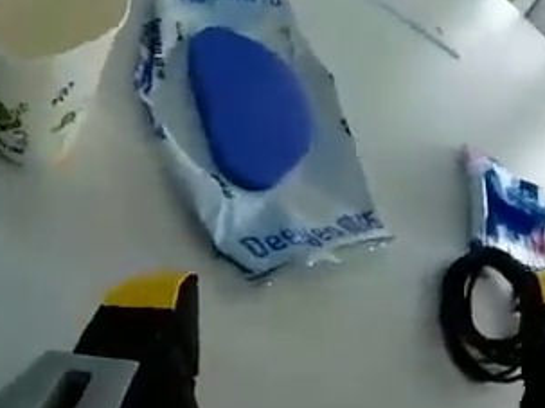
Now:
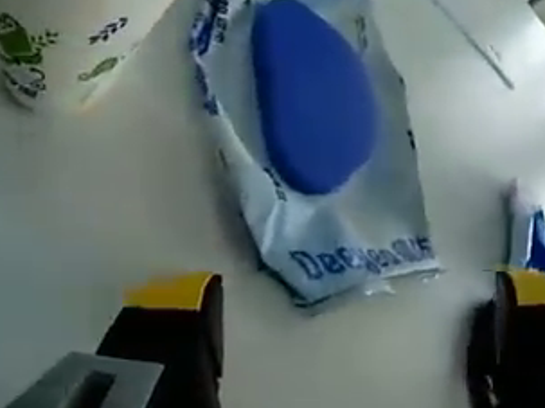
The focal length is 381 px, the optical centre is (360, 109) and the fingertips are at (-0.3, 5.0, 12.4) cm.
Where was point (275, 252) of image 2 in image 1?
[227, 241]
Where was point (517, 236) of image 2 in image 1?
[476, 196]
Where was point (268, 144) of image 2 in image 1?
[214, 155]
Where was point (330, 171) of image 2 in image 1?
[270, 168]
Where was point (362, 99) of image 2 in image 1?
[295, 101]
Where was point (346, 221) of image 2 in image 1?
[290, 208]
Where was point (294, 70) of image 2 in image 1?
[227, 89]
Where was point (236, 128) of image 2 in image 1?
[183, 147]
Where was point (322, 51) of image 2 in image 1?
[252, 66]
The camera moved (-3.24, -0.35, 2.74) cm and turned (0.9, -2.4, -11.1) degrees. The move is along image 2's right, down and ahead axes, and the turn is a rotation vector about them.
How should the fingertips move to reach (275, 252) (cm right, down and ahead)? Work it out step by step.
Same point in image 1: (227, 241)
Lens distortion: too large to triangulate
Depth ≈ 13.3 cm
Right of the camera ≈ -3.2 cm
Down from the camera ≈ 5.4 cm
Offset = (right, down, depth) - fingertips = (-3.2, 5.4, 13.3) - (-0.3, 5.0, 12.4) = (-2.9, 0.4, 0.9) cm
Between the fingers? maybe
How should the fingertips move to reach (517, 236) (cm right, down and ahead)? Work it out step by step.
Same point in image 1: (476, 196)
Lens distortion: too large to triangulate
Depth ≈ 26.6 cm
Right of the camera ≈ 12.2 cm
Down from the camera ≈ 9.9 cm
Offset = (right, down, depth) - fingertips = (12.2, 9.9, 26.6) - (-0.3, 5.0, 12.4) = (12.5, 4.9, 14.2) cm
Between the fingers? no
